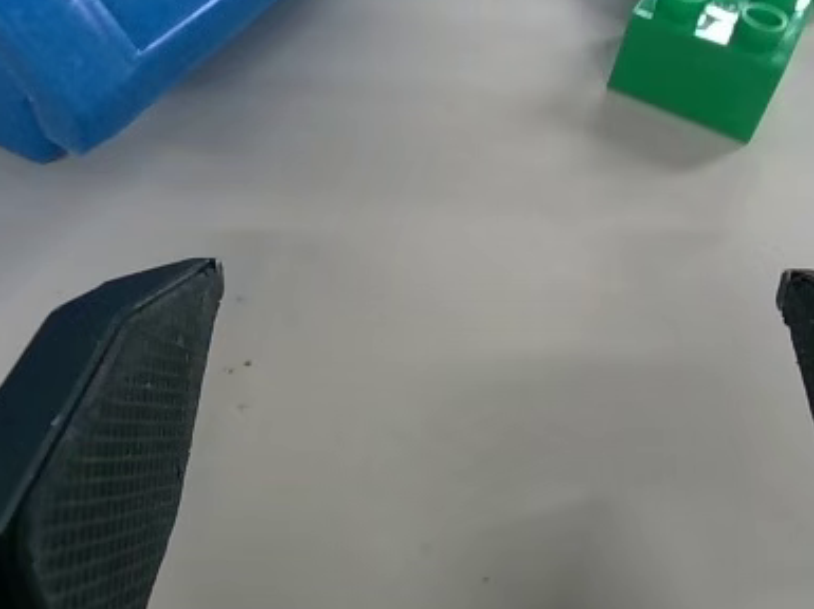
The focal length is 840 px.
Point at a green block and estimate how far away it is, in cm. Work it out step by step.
Location: (711, 37)
Edges: (638, 6), (785, 65)
Span in pixels = sqrt((785 - 638)^2 + (65 - 6)^2) = 158 px
True span: about 3.2 cm
Depth = focal length * true span / span in pixels = 840 * 3.2 / 158 = 17.0 cm
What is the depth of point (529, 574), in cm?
10.6
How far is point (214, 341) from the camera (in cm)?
12.6
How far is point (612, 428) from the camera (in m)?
0.121
